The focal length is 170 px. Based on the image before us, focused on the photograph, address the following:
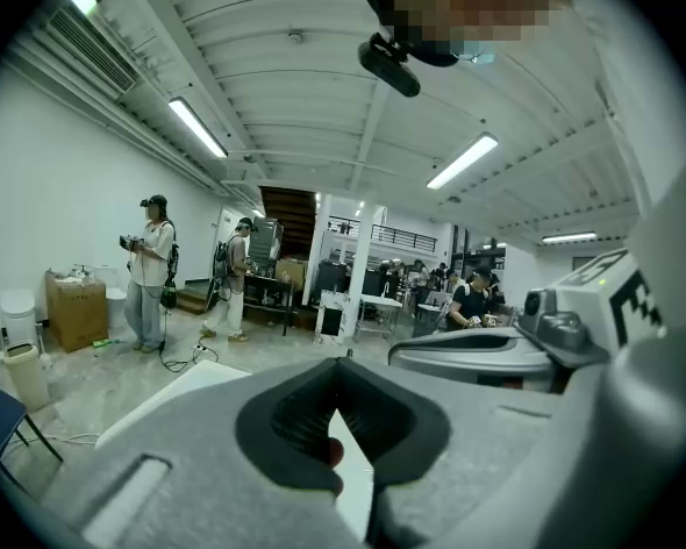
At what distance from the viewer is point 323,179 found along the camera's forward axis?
10.012ft

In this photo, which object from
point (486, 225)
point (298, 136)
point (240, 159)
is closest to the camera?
point (298, 136)

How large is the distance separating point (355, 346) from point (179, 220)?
4075 mm

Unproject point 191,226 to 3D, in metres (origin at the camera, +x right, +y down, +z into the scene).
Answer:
(-3.191, -1.044, 2.958)

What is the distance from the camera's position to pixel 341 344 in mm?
2692

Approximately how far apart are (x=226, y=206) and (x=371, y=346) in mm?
4892

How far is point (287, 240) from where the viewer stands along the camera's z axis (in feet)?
15.281

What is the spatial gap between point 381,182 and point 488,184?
1766mm

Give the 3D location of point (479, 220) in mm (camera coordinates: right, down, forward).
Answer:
(3147, -1255, 3433)

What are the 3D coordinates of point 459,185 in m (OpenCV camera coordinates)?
(1.902, -1.450, 2.422)

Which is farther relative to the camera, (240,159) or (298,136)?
(240,159)

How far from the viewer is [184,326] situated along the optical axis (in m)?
1.989

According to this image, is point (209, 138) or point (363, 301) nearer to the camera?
point (209, 138)

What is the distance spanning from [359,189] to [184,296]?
13.057 feet

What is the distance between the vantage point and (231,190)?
3271 mm

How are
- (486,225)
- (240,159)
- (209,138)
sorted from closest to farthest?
(209,138)
(240,159)
(486,225)

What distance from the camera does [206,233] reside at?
3.507m

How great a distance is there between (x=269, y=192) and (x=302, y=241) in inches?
61.82

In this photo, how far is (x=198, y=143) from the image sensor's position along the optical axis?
197.5cm

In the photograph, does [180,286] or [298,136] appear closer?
[298,136]

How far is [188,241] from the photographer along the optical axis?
2.972 meters

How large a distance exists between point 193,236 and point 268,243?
1794 millimetres

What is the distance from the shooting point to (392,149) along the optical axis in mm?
2044
